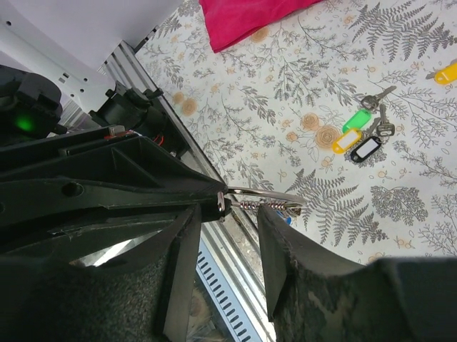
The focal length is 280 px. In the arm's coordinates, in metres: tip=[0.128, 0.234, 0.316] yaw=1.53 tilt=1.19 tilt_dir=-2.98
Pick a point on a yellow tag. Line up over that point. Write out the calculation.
Yellow tag: at (445, 76)
Where the gripper would land: (323, 235)
Error right in the picture ≈ 0.184 m
Error up in the picture ≈ 0.215 m
Picture right, in the arm's axes = (cos(yaw), sin(yaw)) = (cos(1.53), sin(1.53)) = (0.041, 0.999)
Picture up, in the arm's axes = (-sin(yaw), cos(yaw)) = (-0.999, 0.041)
Move = error right × picture right + error up × picture up = 0.184 × (0.041, 0.999) + 0.215 × (-0.999, 0.041) = (-0.207, 0.193) m
Goal = tip + move = (0.128, 0.234) + (-0.207, 0.193) = (-0.079, 0.427) m
Length of the move = √((-0.207)² + 0.193²) = 0.283 m
Lined up to begin with (within 0.02 m)? 0.283 ≥ 0.02, so no
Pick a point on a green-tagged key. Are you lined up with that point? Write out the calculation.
Green-tagged key: at (362, 117)
Where the gripper would land: (323, 235)
Error right in the picture ≈ 0.073 m
Error up in the picture ≈ 0.176 m
Picture right, in the arm's axes = (cos(yaw), sin(yaw)) = (cos(1.53), sin(1.53)) = (0.041, 0.999)
Picture up, in the arm's axes = (-sin(yaw), cos(yaw)) = (-0.999, 0.041)
Move = error right × picture right + error up × picture up = 0.073 × (0.041, 0.999) + 0.176 × (-0.999, 0.041) = (-0.173, 0.080) m
Goal = tip + move = (0.128, 0.234) + (-0.173, 0.080) = (-0.045, 0.314) m
Length of the move = √((-0.173)² + 0.080²) = 0.191 m
Lined up (within 0.02 m)? 0.191 ≥ 0.02, so no
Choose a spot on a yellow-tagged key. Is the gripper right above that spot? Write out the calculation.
Yellow-tagged key: at (353, 135)
Where the gripper would land: (323, 235)
Error right in the picture ≈ 0.057 m
Error up in the picture ≈ 0.147 m
Picture right, in the arm's axes = (cos(yaw), sin(yaw)) = (cos(1.53), sin(1.53)) = (0.041, 0.999)
Picture up, in the arm's axes = (-sin(yaw), cos(yaw)) = (-0.999, 0.041)
Move = error right × picture right + error up × picture up = 0.057 × (0.041, 0.999) + 0.147 × (-0.999, 0.041) = (-0.145, 0.063) m
Goal = tip + move = (0.128, 0.234) + (-0.145, 0.063) = (-0.017, 0.297) m
Length of the move = √((-0.145)² + 0.063²) = 0.158 m
Lined up (within 0.02 m)? 0.158 ≥ 0.02, so no
